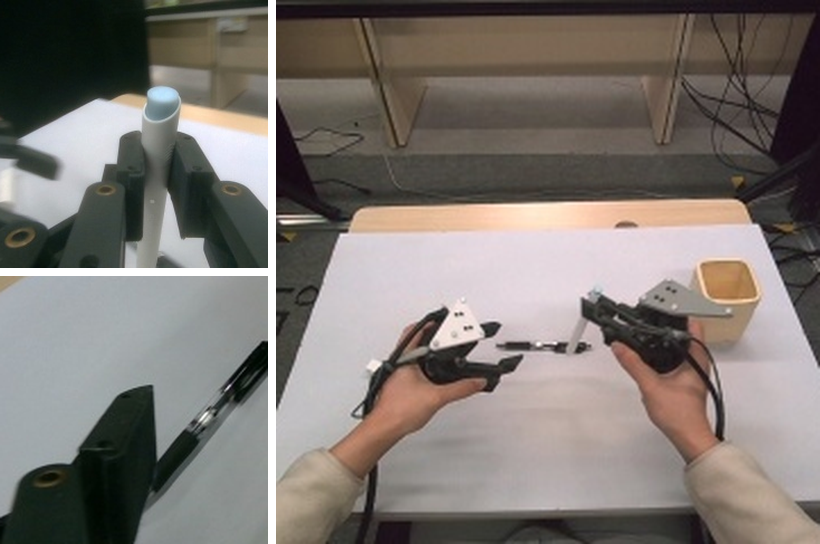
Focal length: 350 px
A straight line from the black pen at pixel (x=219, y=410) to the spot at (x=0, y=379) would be 0.17 meters long.
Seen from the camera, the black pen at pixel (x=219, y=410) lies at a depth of 0.22 meters.
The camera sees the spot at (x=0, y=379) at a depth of 0.29 meters.
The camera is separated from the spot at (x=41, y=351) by 0.30 meters.
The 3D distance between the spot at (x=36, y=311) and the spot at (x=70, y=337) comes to 0.06 meters.
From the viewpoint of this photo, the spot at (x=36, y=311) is 0.34 meters away.
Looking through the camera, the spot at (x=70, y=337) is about 0.30 meters away.
